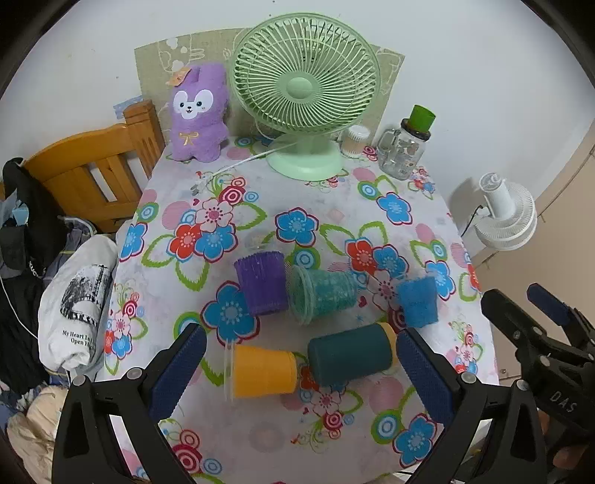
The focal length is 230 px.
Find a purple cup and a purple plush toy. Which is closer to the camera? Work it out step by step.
Purple cup: pixel (261, 271), depth ~ 27.5 cm
Purple plush toy: pixel (199, 101), depth ~ 33.8 cm
Comparison: 27.5 < 33.8
Answer: purple cup
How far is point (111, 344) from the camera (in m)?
0.246
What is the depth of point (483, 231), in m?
0.617
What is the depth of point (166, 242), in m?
0.342
